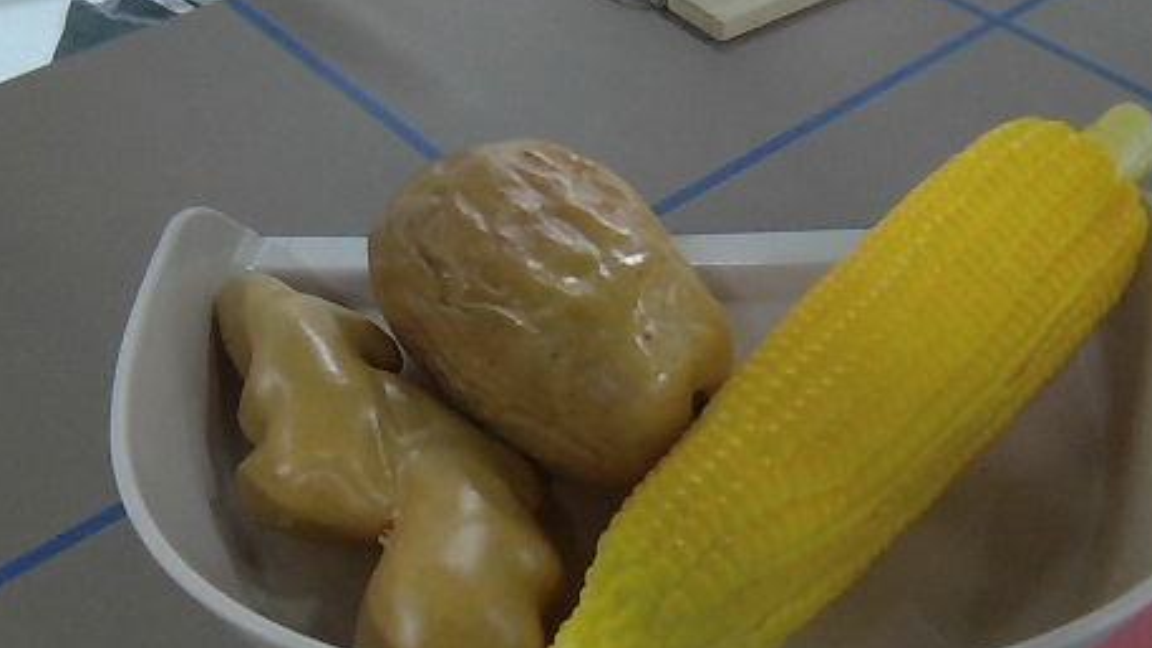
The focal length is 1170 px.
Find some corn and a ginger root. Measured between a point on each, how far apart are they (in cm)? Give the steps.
Corn: at (969, 293), depth ~ 22.4 cm
Ginger root: at (359, 457), depth ~ 22.3 cm
Offset in the image plane ~ 12.0 cm
Depth offset = 22.4 - 22.3 = 0.1 cm
Straight-line distance = sqrt(offset in the image plane**2 + depth offset**2) = sqrt(12.0**2 + 0.1**2) = 12.0 cm
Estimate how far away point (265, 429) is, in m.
0.226
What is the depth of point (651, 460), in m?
0.226
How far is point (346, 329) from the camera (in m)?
0.240
